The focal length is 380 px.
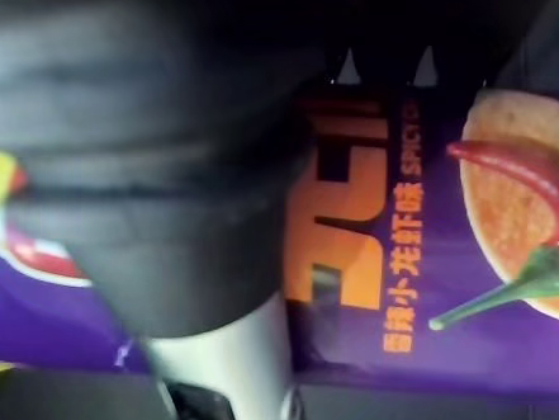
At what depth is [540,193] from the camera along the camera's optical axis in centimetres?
6.7

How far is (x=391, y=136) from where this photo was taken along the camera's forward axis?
77mm

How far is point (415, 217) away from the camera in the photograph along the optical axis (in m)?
0.072

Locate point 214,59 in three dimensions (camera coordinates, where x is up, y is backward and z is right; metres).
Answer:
(0.019, -0.050, -0.008)

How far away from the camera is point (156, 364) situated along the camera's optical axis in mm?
69

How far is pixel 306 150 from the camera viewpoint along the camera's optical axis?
63 mm

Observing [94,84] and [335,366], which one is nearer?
[94,84]

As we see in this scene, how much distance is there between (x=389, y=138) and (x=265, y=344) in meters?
0.046

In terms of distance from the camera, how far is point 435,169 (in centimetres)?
7.3

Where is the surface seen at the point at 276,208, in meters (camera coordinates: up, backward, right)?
(0.000, -0.061, 0.000)

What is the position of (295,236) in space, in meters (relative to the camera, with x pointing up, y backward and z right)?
(-0.005, -0.077, 0.003)

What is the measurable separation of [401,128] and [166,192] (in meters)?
0.048

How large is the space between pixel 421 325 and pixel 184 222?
0.164 ft

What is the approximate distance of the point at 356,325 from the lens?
7.6cm

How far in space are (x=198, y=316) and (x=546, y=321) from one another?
0.064 m

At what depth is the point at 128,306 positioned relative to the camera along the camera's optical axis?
6.3 centimetres

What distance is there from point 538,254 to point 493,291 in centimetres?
1.0

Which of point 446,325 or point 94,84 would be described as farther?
point 446,325

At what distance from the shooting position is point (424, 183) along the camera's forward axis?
0.239ft

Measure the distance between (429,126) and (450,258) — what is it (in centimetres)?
2.7
